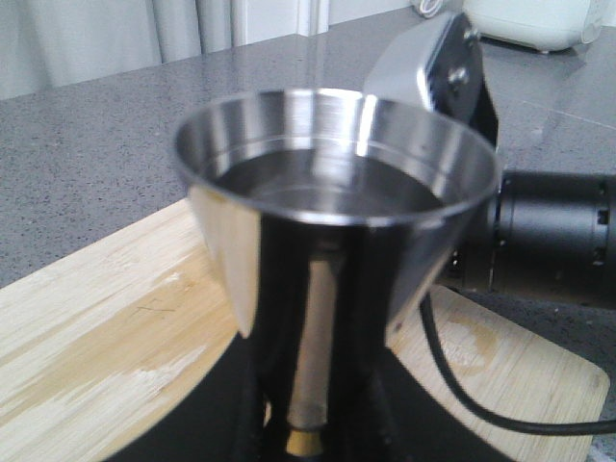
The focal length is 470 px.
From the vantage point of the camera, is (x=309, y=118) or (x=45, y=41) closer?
(x=309, y=118)

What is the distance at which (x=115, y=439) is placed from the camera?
7.84 inches

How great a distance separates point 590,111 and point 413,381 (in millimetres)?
614

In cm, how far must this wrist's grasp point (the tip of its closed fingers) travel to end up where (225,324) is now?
14.6

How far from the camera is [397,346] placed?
0.248m

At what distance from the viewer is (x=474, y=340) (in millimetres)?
254

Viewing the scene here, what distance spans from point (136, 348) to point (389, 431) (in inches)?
7.87

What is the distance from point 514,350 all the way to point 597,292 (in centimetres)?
7.3

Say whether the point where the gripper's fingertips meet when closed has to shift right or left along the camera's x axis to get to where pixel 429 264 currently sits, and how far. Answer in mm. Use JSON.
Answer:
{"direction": "right", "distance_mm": 17}

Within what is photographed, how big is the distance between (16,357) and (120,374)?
5.2 cm

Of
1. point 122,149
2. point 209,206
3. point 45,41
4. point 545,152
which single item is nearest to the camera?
point 209,206

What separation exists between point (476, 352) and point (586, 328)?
0.090 meters

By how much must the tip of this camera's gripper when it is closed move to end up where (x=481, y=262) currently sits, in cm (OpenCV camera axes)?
(7.3, -1.2, 8.5)

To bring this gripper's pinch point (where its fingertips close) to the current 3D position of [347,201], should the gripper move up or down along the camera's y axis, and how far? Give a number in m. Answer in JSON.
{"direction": "up", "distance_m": 0.035}

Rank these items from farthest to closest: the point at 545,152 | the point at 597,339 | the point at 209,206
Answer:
1. the point at 545,152
2. the point at 597,339
3. the point at 209,206

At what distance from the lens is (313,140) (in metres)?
0.104

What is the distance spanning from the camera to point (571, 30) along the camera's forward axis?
0.729 meters

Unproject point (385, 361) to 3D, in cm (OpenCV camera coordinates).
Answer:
(1.4, 2.7, 8.4)

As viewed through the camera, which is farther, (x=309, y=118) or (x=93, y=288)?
(x=93, y=288)

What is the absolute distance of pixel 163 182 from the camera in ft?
1.304

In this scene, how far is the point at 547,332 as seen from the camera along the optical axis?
0.283m

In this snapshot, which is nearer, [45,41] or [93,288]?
[93,288]

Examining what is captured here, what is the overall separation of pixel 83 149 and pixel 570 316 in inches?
16.15

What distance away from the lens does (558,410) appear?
0.222 meters

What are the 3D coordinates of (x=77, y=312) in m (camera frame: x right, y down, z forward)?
(-0.123, 0.053, 0.254)

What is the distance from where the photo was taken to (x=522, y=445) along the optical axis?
207 mm

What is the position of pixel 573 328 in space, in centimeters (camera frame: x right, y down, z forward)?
(15.9, 7.0, 28.7)
